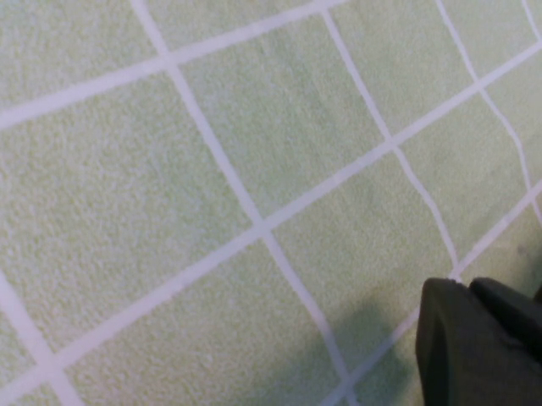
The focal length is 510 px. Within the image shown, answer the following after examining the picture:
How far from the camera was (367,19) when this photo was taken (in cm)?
13.8

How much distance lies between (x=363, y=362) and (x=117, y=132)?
7.2 cm

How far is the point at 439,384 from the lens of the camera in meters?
0.10

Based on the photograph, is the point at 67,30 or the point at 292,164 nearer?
the point at 67,30

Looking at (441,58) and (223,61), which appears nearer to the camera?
(223,61)

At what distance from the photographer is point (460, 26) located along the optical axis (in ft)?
0.52

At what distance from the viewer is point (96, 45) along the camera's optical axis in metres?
0.10

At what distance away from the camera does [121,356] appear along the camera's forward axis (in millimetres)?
88

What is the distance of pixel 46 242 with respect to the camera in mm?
86

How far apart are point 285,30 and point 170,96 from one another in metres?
0.04

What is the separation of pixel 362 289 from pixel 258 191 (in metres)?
0.03

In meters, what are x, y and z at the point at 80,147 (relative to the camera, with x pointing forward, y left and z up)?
(0.092, 0.033, 0.011)

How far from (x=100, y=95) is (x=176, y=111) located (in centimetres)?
1.5

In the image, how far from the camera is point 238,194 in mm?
107

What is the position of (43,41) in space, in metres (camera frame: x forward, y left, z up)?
(0.092, 0.040, 0.030)

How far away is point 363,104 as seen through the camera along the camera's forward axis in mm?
131

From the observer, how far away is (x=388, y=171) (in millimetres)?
131

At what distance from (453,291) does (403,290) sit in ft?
0.07

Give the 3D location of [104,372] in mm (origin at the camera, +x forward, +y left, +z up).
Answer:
(86, 27, -27)

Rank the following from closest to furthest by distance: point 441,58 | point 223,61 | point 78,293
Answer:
point 78,293
point 223,61
point 441,58

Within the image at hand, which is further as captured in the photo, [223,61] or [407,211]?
[407,211]

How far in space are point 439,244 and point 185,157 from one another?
0.07 metres

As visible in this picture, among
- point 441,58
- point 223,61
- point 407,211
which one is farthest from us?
point 441,58
